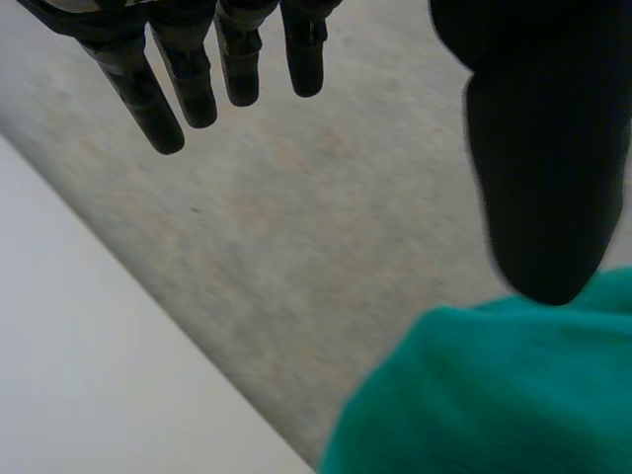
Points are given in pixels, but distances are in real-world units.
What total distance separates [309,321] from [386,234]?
0.494 feet

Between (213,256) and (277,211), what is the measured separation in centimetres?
10.1

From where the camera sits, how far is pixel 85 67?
515 millimetres

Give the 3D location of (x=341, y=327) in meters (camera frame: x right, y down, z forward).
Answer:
(0.031, 0.113, 0.502)

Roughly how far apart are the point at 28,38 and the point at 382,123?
0.490m

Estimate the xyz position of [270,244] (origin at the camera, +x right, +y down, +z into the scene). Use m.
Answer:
(-0.061, 0.005, 0.505)

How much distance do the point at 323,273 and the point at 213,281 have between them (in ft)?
0.468

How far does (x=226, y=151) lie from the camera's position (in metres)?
0.509

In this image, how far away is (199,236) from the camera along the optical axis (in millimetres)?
505

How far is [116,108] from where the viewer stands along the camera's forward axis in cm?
51.0

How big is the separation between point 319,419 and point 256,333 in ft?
0.452

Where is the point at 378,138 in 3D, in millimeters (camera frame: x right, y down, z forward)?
(81, -134, 510)

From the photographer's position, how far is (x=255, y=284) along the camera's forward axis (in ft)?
1.650

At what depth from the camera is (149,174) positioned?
0.508 meters

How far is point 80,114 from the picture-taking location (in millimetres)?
512

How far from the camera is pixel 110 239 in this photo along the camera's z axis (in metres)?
0.502

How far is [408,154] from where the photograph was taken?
509 millimetres

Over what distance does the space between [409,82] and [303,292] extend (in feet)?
1.021
